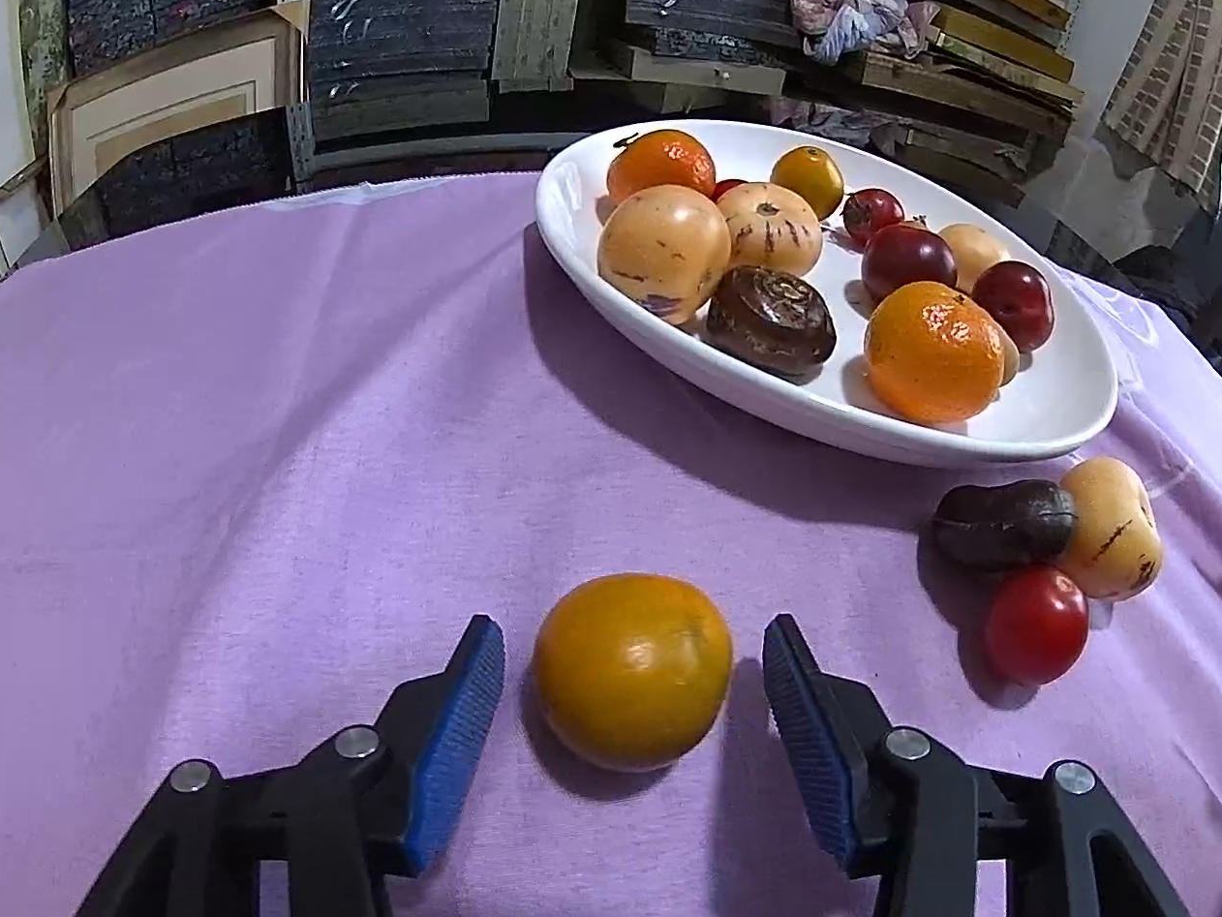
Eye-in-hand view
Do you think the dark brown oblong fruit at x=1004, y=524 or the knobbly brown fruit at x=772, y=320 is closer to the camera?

The dark brown oblong fruit

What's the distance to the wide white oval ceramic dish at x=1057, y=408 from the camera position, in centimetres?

Roughly 19.1 centimetres

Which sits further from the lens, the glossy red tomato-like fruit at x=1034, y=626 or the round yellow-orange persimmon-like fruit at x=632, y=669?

The glossy red tomato-like fruit

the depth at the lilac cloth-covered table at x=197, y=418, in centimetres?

Roughly 16.1 centimetres

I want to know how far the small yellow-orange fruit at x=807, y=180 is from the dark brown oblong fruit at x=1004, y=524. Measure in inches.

Roughly 7.8 inches

